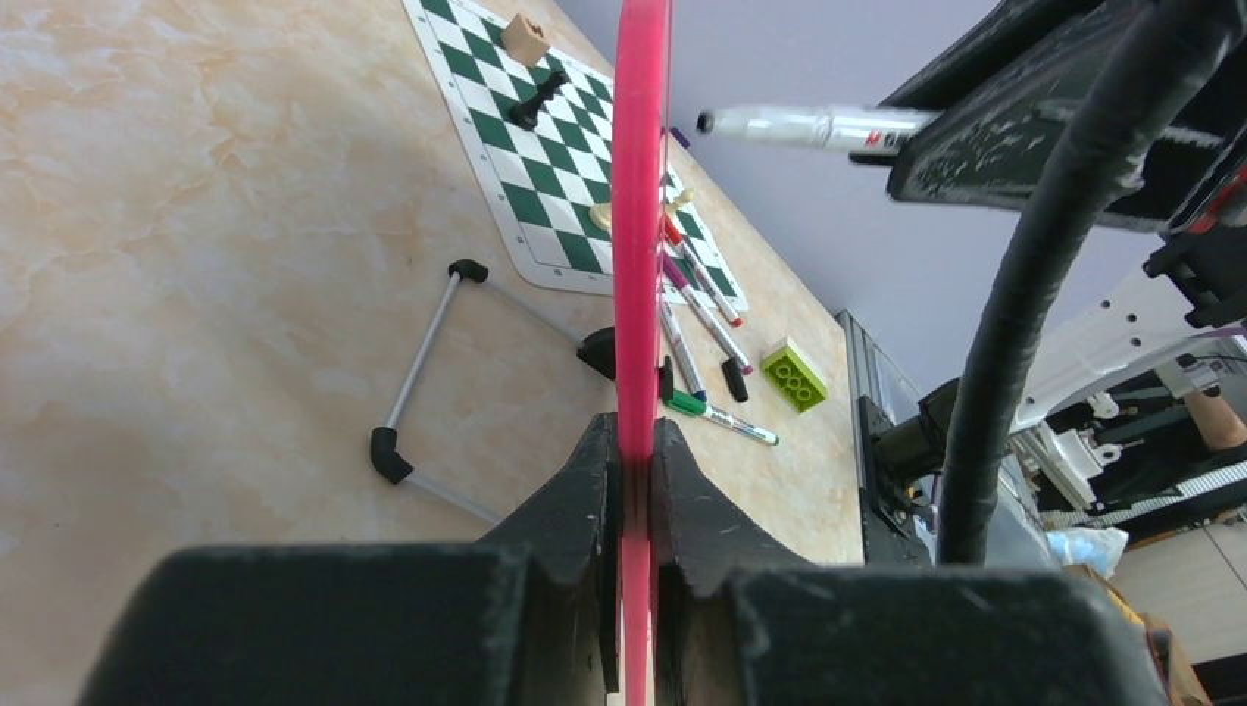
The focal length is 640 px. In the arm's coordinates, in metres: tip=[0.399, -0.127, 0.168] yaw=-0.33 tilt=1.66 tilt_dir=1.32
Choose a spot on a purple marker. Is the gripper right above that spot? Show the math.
Purple marker: at (690, 294)
Where the gripper would land: (362, 639)
Offset right in the image ≈ 0.195 m
Offset up in the image ≈ 0.368 m
Image right, in the arm's axes = (cos(yaw), sin(yaw)) = (cos(-0.33), sin(-0.33)) = (0.946, -0.324)
Image up, in the arm's axes = (-sin(yaw), cos(yaw)) = (0.324, 0.946)
Move = offset right * image right + offset up * image up = 0.195 * (0.946, -0.324) + 0.368 * (0.324, 0.946) = (0.304, 0.285) m
Target = tip + move = (0.399, -0.127) + (0.304, 0.285) = (0.703, 0.158) m
Length of the move = sqrt(0.304^2 + 0.285^2) = 0.417 m
Lined up (within 0.02 m)? 0.417 >= 0.02, so no
